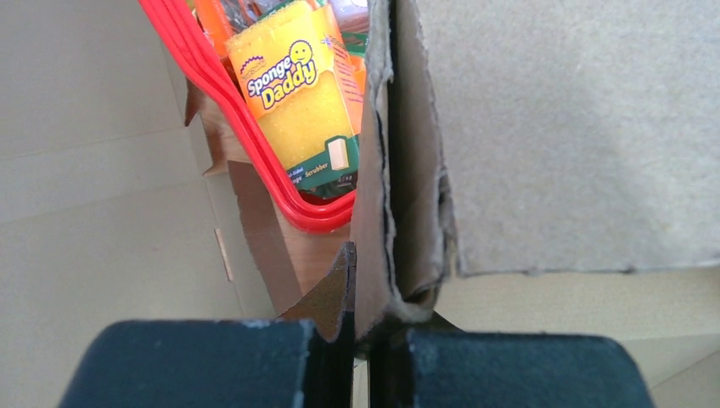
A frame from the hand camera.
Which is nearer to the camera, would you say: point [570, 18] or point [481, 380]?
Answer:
Point [481, 380].
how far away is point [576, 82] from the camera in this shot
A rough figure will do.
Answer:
6 cm.
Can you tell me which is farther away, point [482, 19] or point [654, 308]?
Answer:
Point [654, 308].
